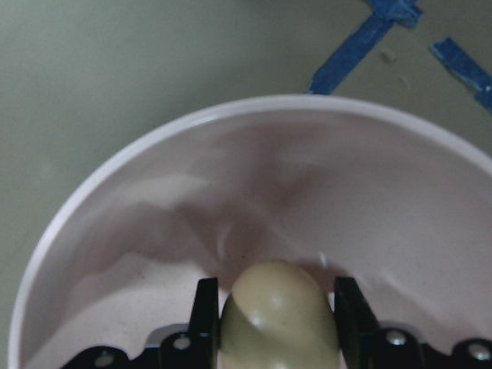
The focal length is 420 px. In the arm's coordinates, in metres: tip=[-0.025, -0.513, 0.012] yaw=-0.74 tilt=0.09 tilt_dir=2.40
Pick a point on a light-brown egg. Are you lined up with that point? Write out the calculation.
Light-brown egg: at (278, 320)
Where the gripper would land: (275, 304)
Error right in the picture ≈ 0.002 m
Error up in the picture ≈ 0.008 m (as if seen from straight overhead; perspective puts the point's pixel below the landing spot)
Picture right, in the arm's axes = (cos(yaw), sin(yaw)) = (cos(-0.74), sin(-0.74)) = (0.738, -0.674)
Picture up, in the arm's axes = (-sin(yaw), cos(yaw)) = (0.674, 0.738)
Move = error right · picture right + error up · picture up = 0.002 · (0.738, -0.674) + 0.008 · (0.674, 0.738) = (0.007, 0.005) m
Target = tip + move = (-0.025, -0.513) + (0.007, 0.005) = (-0.018, -0.508) m
Length of the move = √(0.007² + 0.005²) = 0.009 m
Lined up (within 0.02 m)? 0.009 < 0.02, so yes
